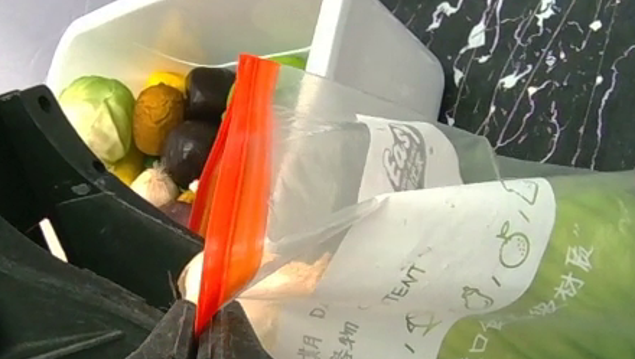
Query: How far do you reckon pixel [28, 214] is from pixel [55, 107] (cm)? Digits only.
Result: 4.4
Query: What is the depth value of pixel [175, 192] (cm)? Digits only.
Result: 56.0
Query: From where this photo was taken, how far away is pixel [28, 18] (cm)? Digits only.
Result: 67.9
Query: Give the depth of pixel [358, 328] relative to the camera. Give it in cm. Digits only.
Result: 17.4
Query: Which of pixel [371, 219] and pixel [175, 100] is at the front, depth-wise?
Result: pixel [371, 219]
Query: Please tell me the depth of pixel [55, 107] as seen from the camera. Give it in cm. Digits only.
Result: 23.6
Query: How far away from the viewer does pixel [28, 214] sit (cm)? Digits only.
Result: 22.3
